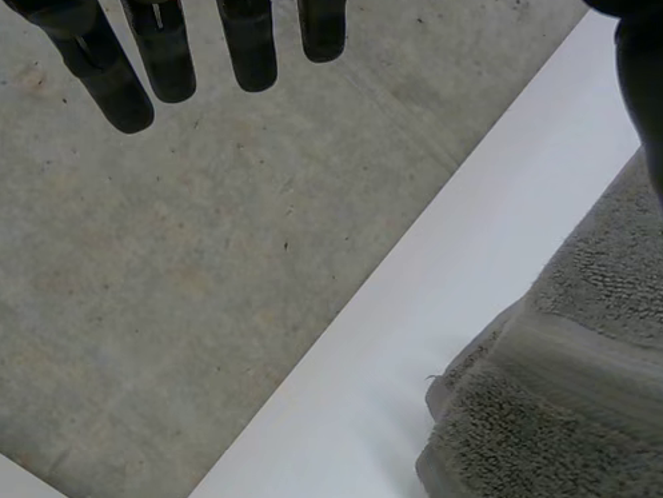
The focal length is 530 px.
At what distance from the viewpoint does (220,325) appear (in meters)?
0.590

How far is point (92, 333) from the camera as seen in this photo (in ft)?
1.840

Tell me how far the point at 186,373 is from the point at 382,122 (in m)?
0.367

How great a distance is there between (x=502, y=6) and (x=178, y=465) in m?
0.672

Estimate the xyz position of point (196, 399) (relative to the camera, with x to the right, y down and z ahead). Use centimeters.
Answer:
(-15.2, 17.0, 58.7)

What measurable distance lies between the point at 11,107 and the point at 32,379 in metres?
0.283

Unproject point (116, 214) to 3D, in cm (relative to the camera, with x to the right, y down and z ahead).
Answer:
(-22.9, -3.7, 56.1)

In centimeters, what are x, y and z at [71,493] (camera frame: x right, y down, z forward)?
(-28.3, 26.6, 56.1)

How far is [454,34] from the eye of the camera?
0.638 metres

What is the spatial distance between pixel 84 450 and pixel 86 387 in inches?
2.75

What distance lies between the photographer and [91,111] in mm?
553

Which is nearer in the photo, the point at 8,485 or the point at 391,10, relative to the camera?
the point at 8,485

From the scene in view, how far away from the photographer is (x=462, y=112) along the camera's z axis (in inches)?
25.37

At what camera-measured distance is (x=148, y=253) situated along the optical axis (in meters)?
0.570

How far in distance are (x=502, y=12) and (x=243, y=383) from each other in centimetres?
54.9

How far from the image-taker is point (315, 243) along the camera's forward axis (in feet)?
1.999

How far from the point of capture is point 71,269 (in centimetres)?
55.4

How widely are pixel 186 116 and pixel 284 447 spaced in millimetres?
360

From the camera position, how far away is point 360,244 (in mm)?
622
